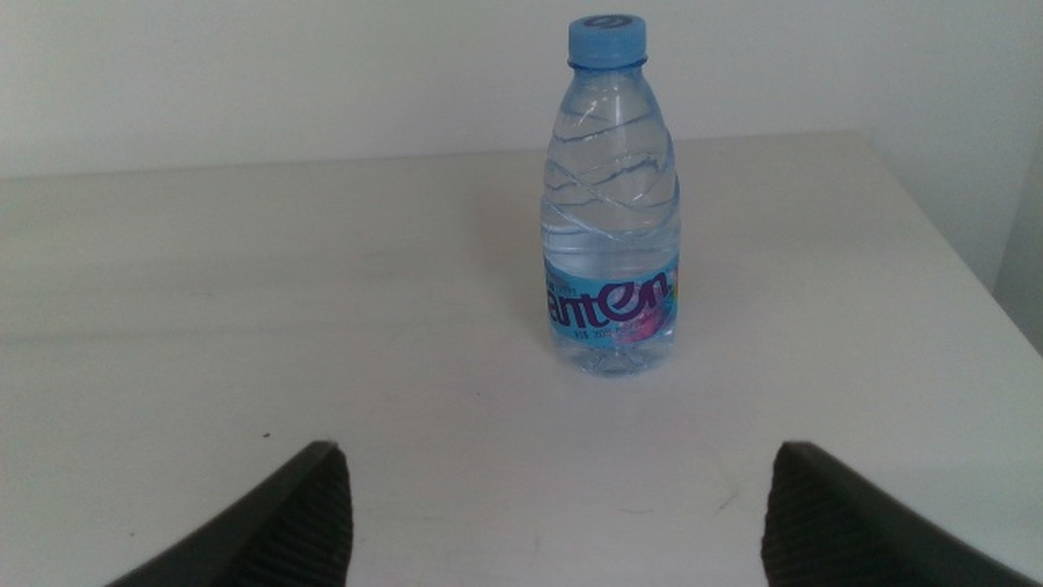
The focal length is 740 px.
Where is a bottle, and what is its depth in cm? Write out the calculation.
Position in the image: (610, 203)
Endpoints: (543, 195), (678, 195)
Apparent size = 678 - 543 = 135 px
True size ≈ 5.9 cm
Depth = focal length × true size / apparent size = 740 × 5.9 / 135 = 32.3 cm
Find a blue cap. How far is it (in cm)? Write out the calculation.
Position in the image: (607, 35)
Endpoints: (569, 41), (644, 41)
Apparent size = 644 - 569 = 75 px
True size ≈ 2.9 cm
Depth = focal length × true size / apparent size = 740 × 2.9 / 75 = 28.6 cm
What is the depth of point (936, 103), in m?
0.585
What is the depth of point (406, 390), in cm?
37.6
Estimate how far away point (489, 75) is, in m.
0.598
